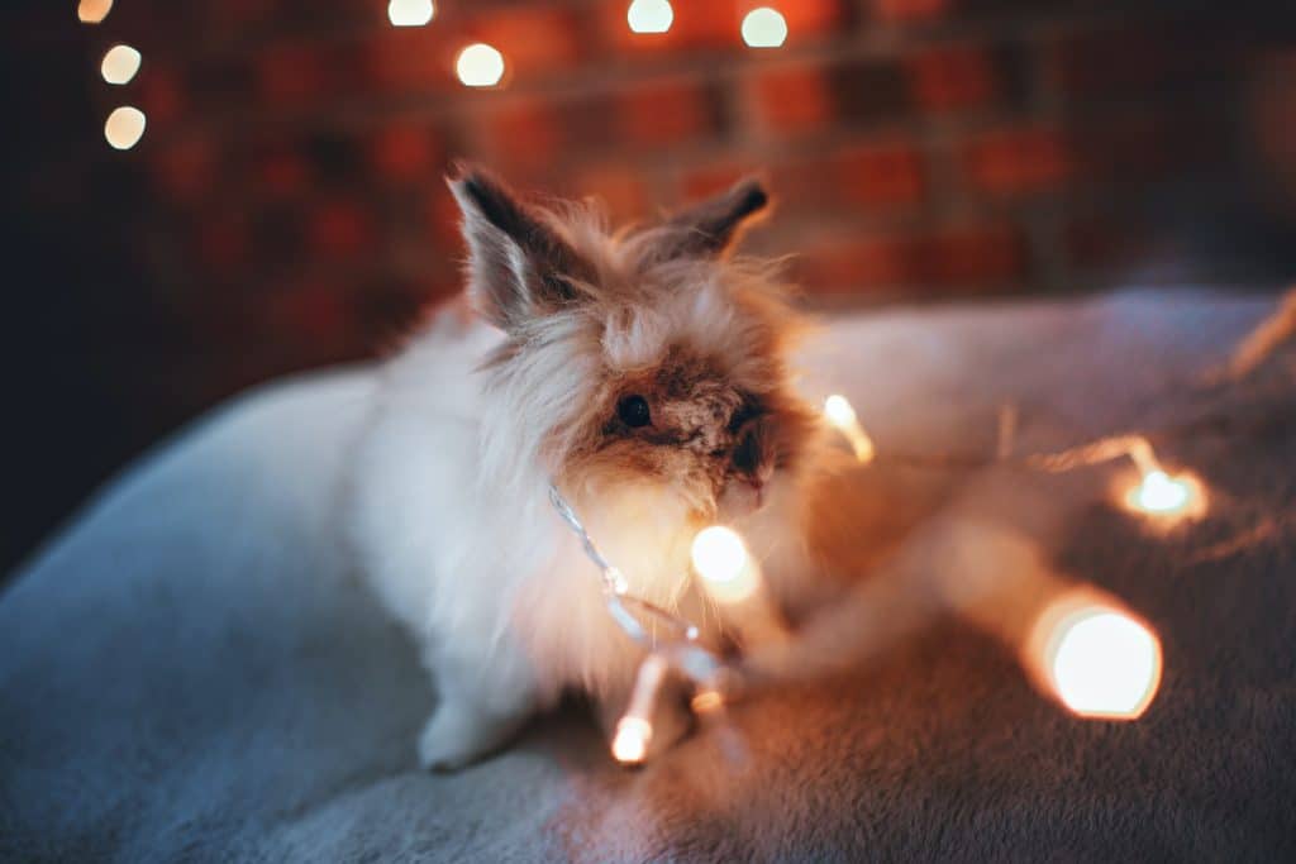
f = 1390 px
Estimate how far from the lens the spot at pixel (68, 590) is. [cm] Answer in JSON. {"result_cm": 64.7}
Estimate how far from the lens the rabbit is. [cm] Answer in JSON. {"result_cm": 50.7}
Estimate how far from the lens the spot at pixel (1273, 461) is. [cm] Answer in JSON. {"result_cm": 59.6}
